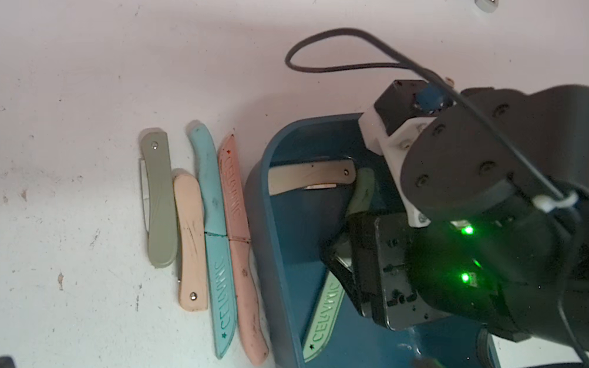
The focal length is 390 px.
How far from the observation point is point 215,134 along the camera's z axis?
0.330m

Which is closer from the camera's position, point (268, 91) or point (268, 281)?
point (268, 281)

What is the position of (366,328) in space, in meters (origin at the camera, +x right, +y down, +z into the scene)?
(0.055, 0.112, 0.359)

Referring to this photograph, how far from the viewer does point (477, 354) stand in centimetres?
34.1

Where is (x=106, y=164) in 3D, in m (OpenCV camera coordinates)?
(-0.144, -0.013, 0.278)

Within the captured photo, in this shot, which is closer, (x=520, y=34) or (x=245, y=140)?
(x=245, y=140)

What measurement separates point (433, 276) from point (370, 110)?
0.112 m

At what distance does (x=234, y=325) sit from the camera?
30.2 cm

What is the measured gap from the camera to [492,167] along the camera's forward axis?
7.00 inches

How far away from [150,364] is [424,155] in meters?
0.219

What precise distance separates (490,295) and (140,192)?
0.228 m

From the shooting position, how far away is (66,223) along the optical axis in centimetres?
25.7

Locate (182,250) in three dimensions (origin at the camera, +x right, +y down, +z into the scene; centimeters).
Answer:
(-8.4, 4.7, 28.7)

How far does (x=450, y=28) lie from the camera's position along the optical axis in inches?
20.09

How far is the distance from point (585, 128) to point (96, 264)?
271mm

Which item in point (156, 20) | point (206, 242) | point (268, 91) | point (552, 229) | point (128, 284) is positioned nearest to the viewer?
point (552, 229)

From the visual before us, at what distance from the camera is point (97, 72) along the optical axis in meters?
0.287

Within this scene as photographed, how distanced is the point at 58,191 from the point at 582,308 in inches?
11.67

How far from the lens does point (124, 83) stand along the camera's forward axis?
297 millimetres

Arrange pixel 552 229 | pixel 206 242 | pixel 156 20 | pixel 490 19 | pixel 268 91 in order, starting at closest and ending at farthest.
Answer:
pixel 552 229, pixel 206 242, pixel 156 20, pixel 268 91, pixel 490 19

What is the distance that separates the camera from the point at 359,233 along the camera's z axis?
285 millimetres

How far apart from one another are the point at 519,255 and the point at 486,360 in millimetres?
185

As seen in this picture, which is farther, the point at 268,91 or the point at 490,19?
the point at 490,19
